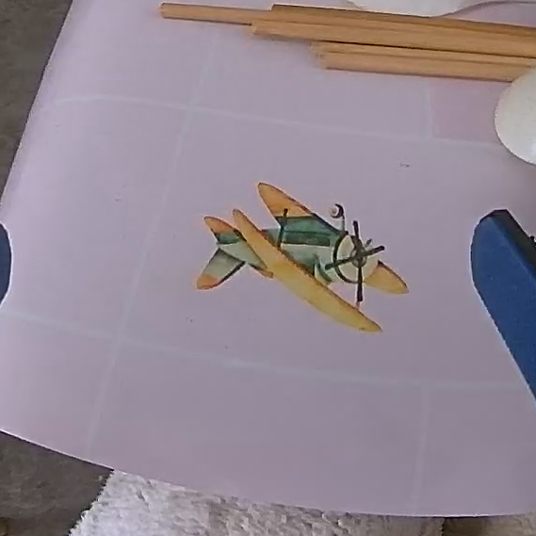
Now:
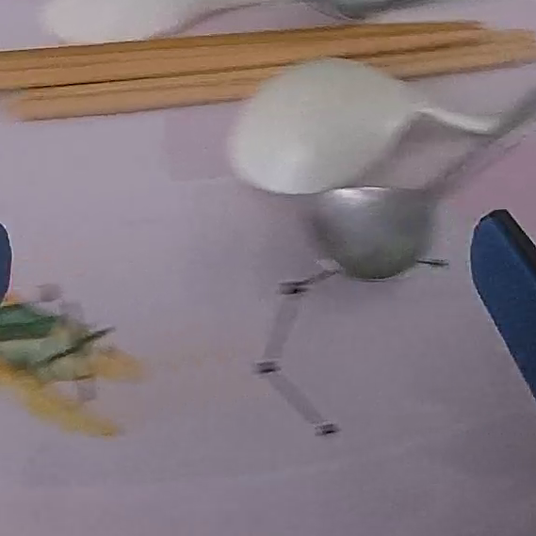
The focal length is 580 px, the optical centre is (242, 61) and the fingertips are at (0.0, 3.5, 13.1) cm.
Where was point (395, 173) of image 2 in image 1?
out of view
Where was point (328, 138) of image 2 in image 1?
out of view
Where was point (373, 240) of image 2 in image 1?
out of view
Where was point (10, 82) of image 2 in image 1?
[313, 33]
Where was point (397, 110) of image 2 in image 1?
out of view
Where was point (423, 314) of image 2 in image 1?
out of view
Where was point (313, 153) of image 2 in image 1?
out of view
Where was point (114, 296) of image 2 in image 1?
[389, 222]
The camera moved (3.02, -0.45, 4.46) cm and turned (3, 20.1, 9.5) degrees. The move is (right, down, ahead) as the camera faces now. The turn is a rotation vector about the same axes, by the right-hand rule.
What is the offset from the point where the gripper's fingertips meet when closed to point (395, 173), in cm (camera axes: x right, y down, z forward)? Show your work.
Same point in image 1: out of view, so can't triangulate
Depth ≈ 20.1 cm
Right of the camera ≈ 5.5 cm
Down from the camera ≈ 4.0 cm
Offset = (right, down, depth) - fingertips = (5.5, 4.0, 20.1) - (0.0, 3.5, 13.1) = (5.5, 0.5, 7.0) cm
Between the fingers? no
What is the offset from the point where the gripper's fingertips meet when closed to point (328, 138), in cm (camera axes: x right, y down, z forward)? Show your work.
Same point in image 1: out of view, so can't triangulate
Depth ≈ 19.4 cm
Right of the camera = (x - centre x) * depth / focal length = (328 - 242) * 19.4 / 580 = 2.9 cm
Down from the camera = (y - centre y) * depth / focal length = (138 - 61) * 19.4 / 580 = 2.6 cm
Offset = (right, down, depth) - fingertips = (2.9, 2.6, 19.4) - (0.0, 3.5, 13.1) = (2.9, -0.9, 6.3) cm
Between the fingers? no
